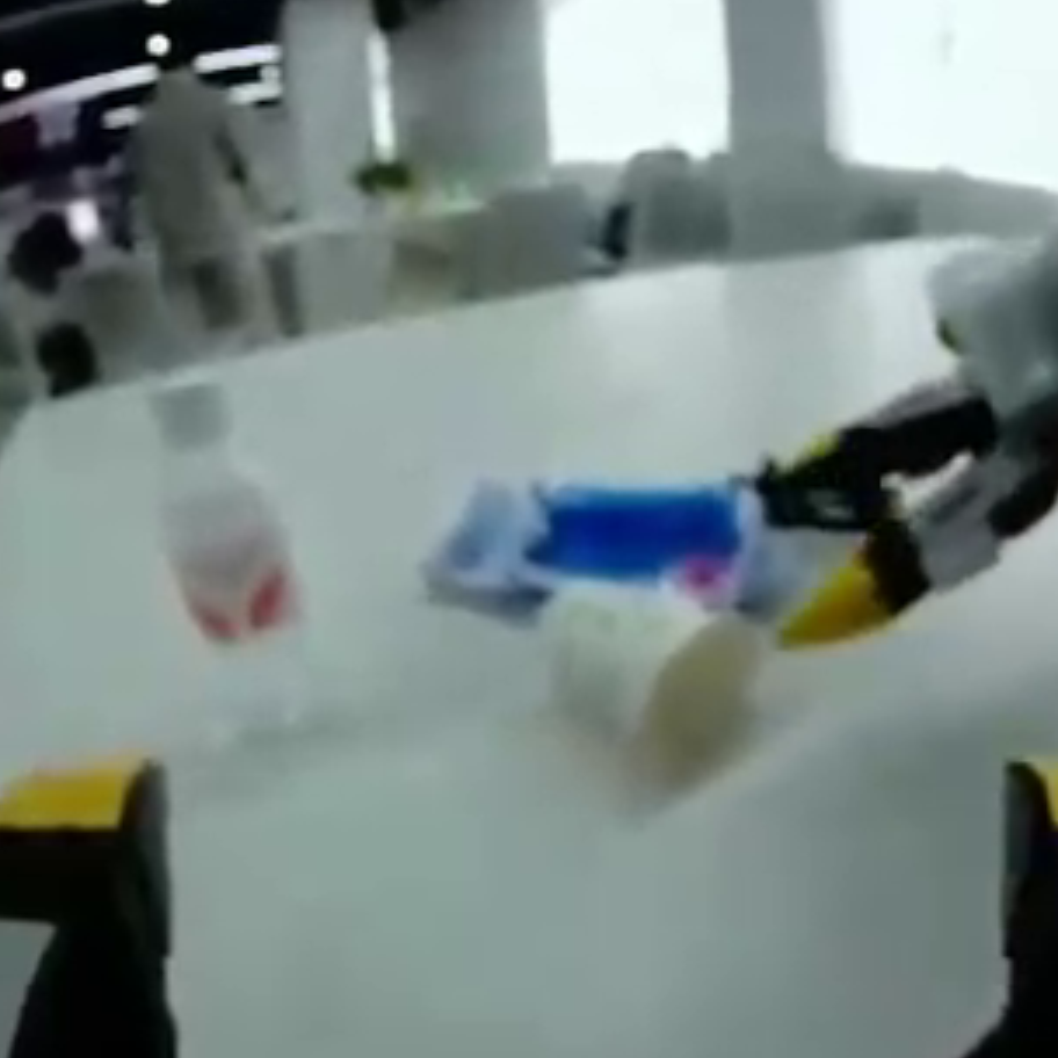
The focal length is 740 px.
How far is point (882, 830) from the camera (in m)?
0.258
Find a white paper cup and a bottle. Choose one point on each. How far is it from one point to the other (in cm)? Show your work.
White paper cup: at (652, 666), depth ~ 28.6 cm
Bottle: at (224, 537), depth ~ 28.6 cm
Difference in the image plane ~ 18.5 cm
Depth difference = 28.6 - 28.6 = 0.0 cm
Distance = sqrt(difference in the image plane**2 + depth difference**2) = sqrt(18.5**2 + 0.0**2) = 18.5 cm
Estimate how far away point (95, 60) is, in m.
4.318
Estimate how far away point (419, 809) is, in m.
0.288
